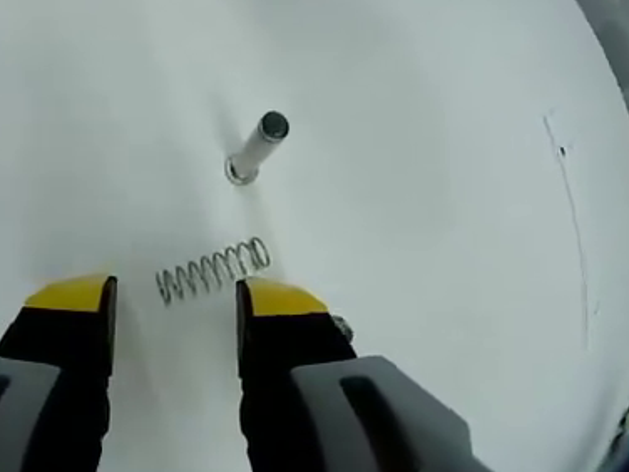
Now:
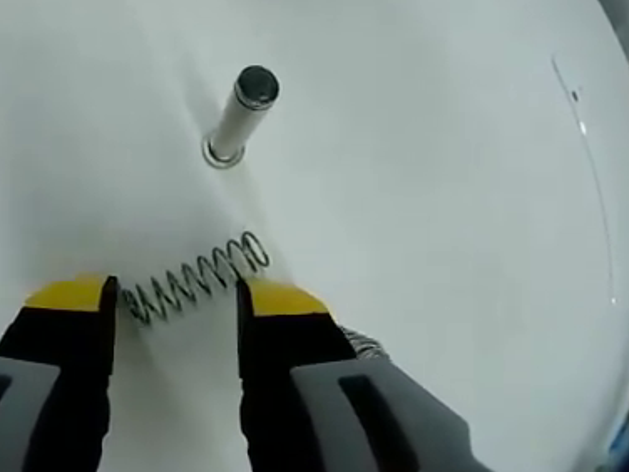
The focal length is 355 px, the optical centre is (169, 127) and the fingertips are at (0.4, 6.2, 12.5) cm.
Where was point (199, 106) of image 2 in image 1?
[224, 133]
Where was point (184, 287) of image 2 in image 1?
[195, 277]
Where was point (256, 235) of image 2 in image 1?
[263, 241]
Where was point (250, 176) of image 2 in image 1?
[261, 195]
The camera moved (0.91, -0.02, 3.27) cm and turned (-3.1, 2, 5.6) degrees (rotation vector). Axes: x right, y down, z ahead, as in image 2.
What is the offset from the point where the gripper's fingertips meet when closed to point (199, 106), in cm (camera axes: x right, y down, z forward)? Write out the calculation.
In image 1: (224, 133)
Lens distortion: small
Corrected for the turn = (224, 133) rotated by (3.1, -2, -5.6) degrees = (211, 109)
Shift in x = 211 − 199 = 12 px
Pixels from centre = 211 − 169 = 42 px
Depth = (focal length × move right − pixels from centre × move ahead) ÷ shift = (355 × 0.91 − 42 × 3.27) ÷ 12 = (323.05 − 137.34) ÷ 12 = 185.71 ÷ 12 = 15.5 cm
Right of the camera = (x − centre x) × depth ÷ focal length = (199 − 169) × 15.5 ÷ 355 = 1.3 cm
Down from the camera = (y − centre y) × depth ÷ focal length = (106 − 127) × 15.5 ÷ 355 = -0.9 cm
From the fingertips = (right, down, depth) − fingertips = (1.3, -0.9, 15.5) − (0.4, 6.2, 12.5) = (0.9, -7.1, 3.0) cm
Would closing now pinch that exact spot? no
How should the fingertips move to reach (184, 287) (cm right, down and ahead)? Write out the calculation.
In image 1: (195, 277)
Lens distortion: small
Corrected for the turn = (195, 277) rotated by (3.1, -2, -5.6) degrees = (195, 252)
Shift in y = 252 − 287 = -35 px
Pixels from centre = 252 − 127 = 125 px
Depth = (focal length × move down − pixels from centre × move ahead) ÷ shift = (355 × (-0.02) − 125 × 3.27) ÷ (-35) = (-7.1 − 408.75) ÷ (-35) = -415.85 ÷ (-35) = 11.9 cm
Right of the camera ≈ 0.5 cm
Down from the camera ≈ 5.8 cm
From the fingertips = (right, down, depth) − fingertips = (0.5, 5.8, 11.9) − (0.4, 6.2, 12.5) = (0.1, -0.4, -0.6) cm
Would closing now pinch that exact spot? yes
